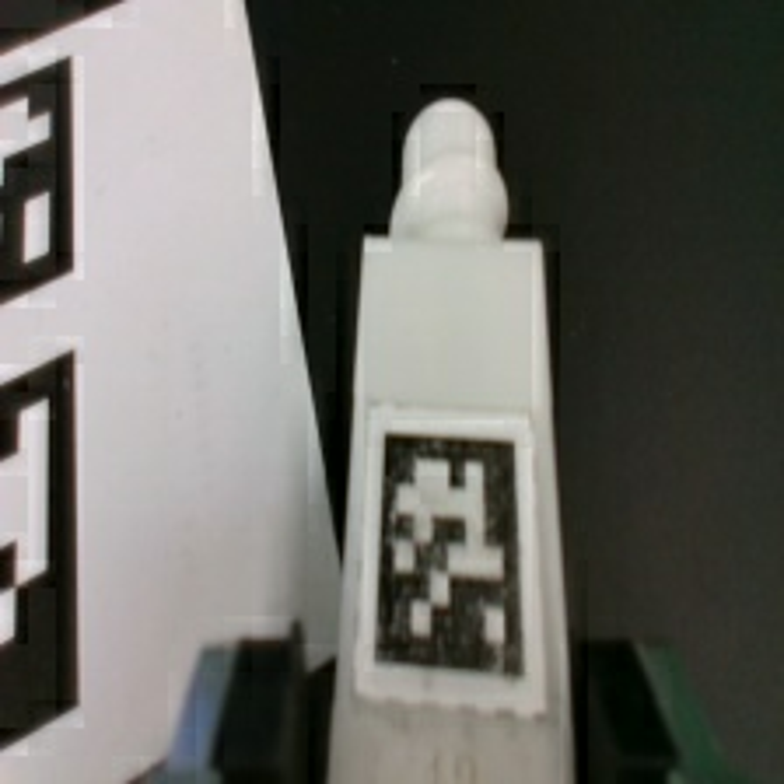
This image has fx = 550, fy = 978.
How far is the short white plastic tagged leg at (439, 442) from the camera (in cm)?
7.9
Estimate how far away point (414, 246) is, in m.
0.091
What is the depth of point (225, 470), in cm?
11.3
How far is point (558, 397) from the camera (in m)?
0.116
